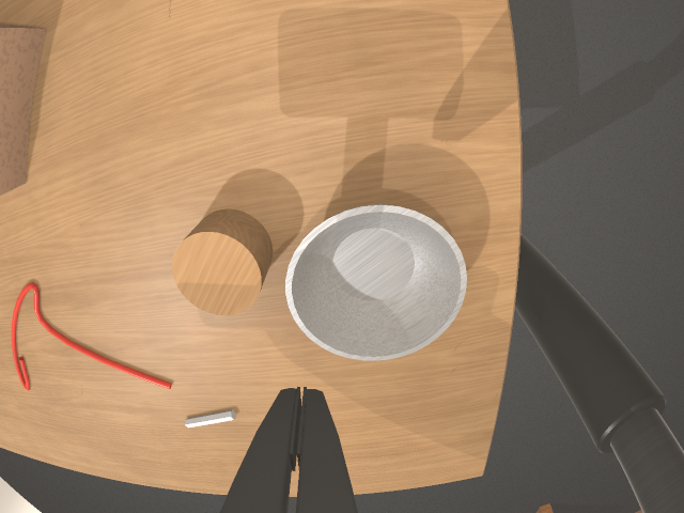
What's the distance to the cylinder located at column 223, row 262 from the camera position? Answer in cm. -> Depth: 16.1 cm.
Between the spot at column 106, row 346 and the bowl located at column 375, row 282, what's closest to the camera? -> The bowl located at column 375, row 282 is closest.
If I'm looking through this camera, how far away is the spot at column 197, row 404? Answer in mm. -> That's 252 mm.
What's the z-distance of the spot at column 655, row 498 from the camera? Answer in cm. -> The camera is 17.3 cm from the spot at column 655, row 498.
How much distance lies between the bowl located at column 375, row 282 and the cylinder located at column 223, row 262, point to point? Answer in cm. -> I get 8.1 cm.
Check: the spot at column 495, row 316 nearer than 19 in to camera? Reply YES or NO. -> YES
